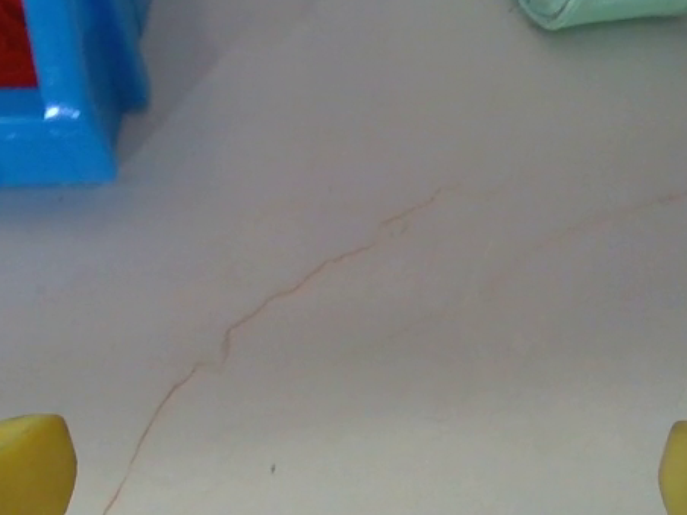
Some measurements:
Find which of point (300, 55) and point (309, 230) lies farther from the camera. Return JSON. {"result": "point (300, 55)"}
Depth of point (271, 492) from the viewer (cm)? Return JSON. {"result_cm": 18.1}
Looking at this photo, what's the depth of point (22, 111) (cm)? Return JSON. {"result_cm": 18.5}
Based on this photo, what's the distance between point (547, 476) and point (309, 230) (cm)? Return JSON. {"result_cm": 11.9}
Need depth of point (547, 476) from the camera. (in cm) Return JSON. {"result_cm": 18.5}
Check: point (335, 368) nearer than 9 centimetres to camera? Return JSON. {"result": false}
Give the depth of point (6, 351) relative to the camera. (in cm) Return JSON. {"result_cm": 20.3}
